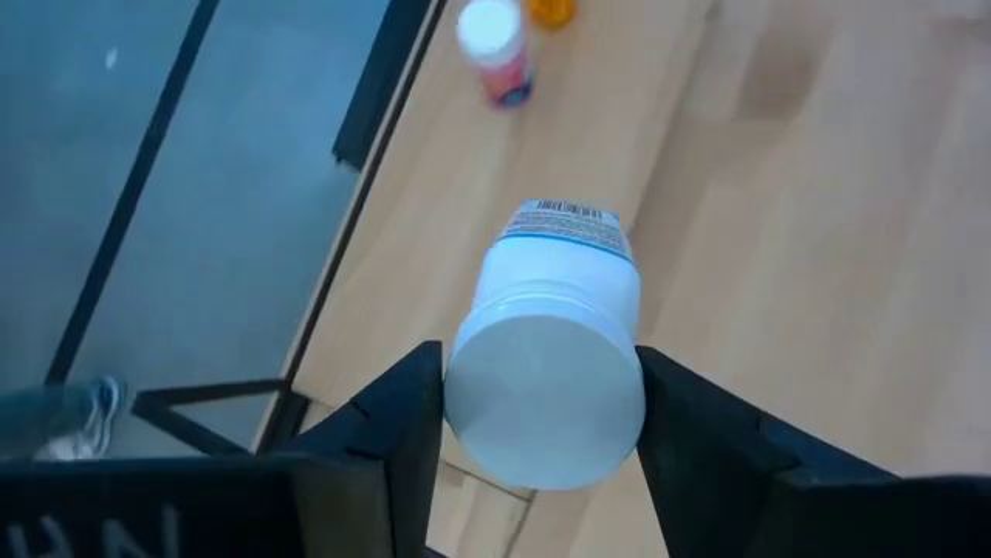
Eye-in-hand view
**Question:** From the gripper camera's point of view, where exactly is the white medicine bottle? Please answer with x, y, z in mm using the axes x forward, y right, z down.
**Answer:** (91, 8, 12)

